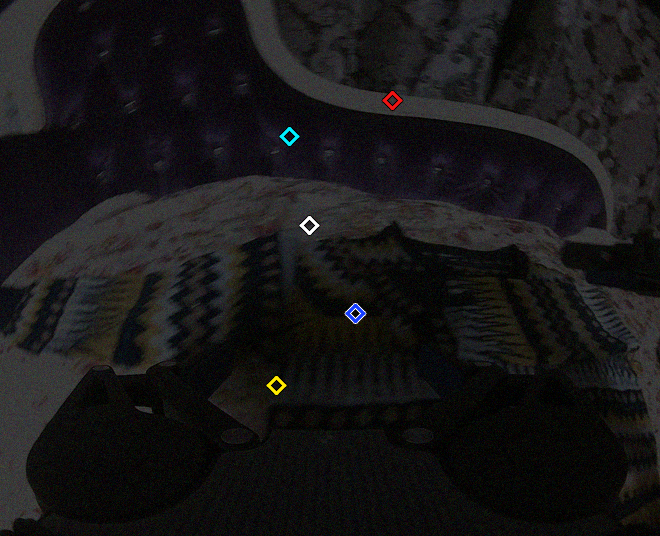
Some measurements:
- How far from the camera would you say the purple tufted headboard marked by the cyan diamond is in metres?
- 0.454 metres
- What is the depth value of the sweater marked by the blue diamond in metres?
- 0.239 metres
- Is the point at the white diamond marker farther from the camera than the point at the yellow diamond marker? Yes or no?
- yes
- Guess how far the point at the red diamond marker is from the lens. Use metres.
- 0.437 metres
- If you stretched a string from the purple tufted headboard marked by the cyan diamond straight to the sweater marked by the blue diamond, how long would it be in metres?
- 0.341 metres
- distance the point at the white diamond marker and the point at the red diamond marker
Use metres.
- 0.278 metres
